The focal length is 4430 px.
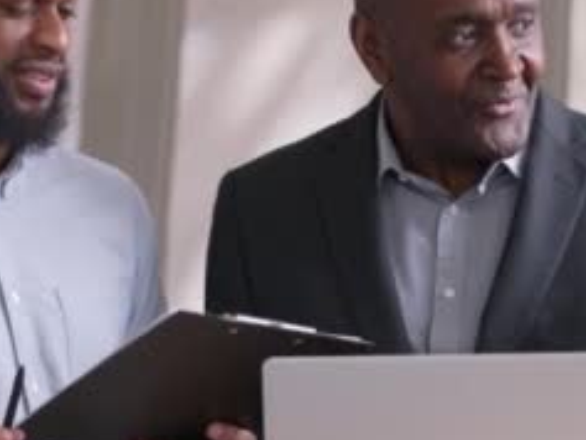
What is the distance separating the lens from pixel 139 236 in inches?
232

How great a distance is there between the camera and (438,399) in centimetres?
407

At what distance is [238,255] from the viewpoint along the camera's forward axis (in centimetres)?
566

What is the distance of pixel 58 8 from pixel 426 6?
0.47m

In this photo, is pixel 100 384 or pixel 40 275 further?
pixel 40 275

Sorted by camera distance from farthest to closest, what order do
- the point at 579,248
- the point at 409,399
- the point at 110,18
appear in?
the point at 110,18 → the point at 579,248 → the point at 409,399

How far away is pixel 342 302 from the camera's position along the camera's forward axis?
5508 mm

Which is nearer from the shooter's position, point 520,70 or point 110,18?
point 520,70

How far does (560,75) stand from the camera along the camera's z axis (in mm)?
6948

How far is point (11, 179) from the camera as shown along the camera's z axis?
5666 mm

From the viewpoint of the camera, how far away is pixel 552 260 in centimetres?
548

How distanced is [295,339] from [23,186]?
123cm

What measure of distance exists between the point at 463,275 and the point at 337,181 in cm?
21

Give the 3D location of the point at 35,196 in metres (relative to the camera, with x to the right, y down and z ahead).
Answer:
(-0.33, -0.03, 5.73)

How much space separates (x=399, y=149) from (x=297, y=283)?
0.30 metres

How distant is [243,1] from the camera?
7003 millimetres

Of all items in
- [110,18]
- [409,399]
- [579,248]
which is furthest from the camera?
[110,18]

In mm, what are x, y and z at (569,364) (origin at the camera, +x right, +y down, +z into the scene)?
(252, 132, 4035)

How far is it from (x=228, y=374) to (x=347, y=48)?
242 centimetres

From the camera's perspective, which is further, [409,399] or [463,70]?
[463,70]

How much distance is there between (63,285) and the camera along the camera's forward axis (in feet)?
18.5

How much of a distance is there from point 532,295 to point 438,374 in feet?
4.53

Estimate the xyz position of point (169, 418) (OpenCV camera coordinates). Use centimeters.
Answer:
(-13, 22, 483)
